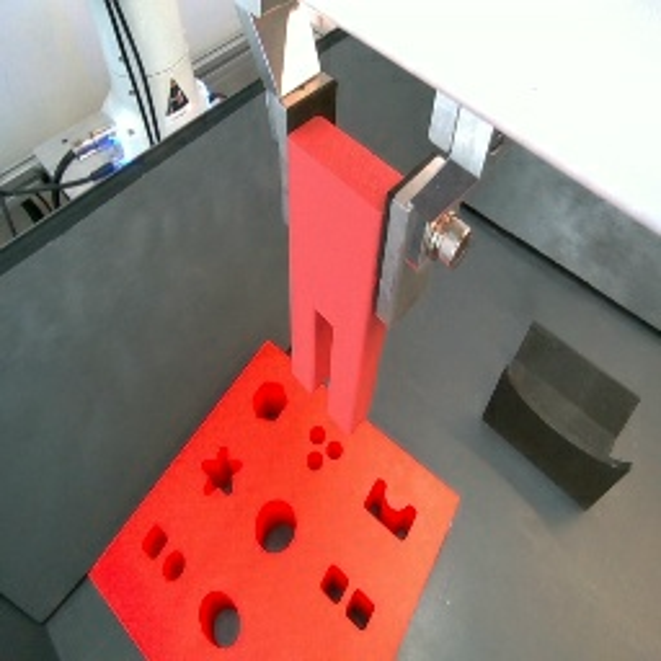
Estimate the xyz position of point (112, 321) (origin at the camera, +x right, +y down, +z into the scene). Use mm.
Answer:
(-203, -9, 388)

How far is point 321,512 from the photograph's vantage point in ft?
1.176

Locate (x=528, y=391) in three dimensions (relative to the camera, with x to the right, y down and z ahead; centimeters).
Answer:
(23.6, 5.0, 46.3)

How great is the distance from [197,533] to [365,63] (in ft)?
1.594

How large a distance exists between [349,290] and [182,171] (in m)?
0.348

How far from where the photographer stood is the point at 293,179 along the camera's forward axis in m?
0.136

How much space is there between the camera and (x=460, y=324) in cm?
51.7

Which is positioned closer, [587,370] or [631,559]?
[631,559]

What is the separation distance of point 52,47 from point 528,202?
803 millimetres

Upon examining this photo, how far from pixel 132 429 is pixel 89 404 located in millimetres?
44

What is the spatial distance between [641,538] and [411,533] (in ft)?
0.785

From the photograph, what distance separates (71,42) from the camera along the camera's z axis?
2.332ft

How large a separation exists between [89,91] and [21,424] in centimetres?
60.7

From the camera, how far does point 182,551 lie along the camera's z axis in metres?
0.344

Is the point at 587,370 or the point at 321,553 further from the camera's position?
the point at 587,370

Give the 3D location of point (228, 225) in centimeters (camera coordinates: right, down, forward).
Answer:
(-10.5, -9.0, 45.2)

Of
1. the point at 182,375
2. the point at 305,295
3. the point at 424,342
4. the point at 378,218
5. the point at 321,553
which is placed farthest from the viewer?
the point at 424,342

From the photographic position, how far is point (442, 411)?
459 mm

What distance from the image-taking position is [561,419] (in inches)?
17.47

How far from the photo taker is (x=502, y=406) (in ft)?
1.387

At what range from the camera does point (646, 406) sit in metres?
0.458

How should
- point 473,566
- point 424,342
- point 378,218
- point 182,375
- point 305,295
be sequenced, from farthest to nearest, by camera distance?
1. point 424,342
2. point 182,375
3. point 473,566
4. point 305,295
5. point 378,218

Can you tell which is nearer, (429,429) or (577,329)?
(429,429)
